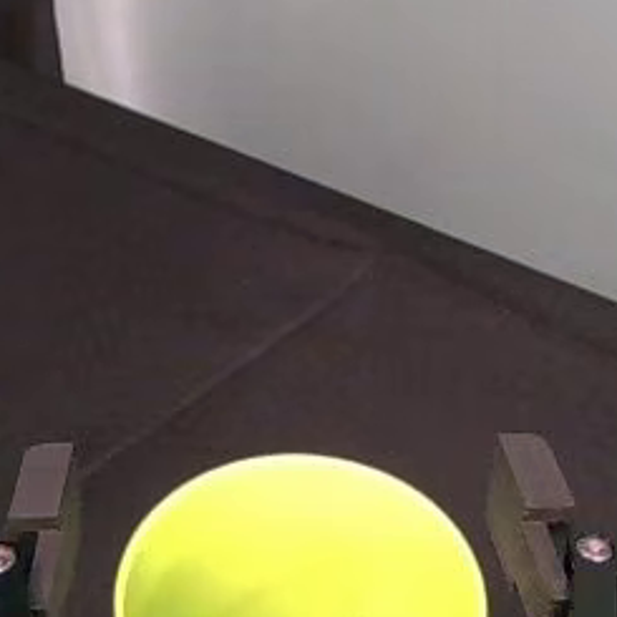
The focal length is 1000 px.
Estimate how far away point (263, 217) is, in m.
0.485
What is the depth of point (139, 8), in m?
0.981
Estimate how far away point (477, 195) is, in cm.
77.2
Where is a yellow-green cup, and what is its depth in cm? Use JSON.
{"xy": [280, 562], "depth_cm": 20.9}
